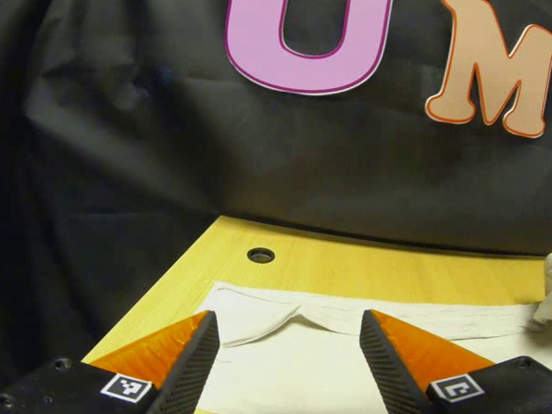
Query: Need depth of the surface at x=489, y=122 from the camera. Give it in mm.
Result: ~422 millimeters
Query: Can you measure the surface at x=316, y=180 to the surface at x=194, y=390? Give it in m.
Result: ~0.481 meters
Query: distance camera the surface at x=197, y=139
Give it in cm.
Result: ~54.1 centimeters
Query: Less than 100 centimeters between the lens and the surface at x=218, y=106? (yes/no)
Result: yes
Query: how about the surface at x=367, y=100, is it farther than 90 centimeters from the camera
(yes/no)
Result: no
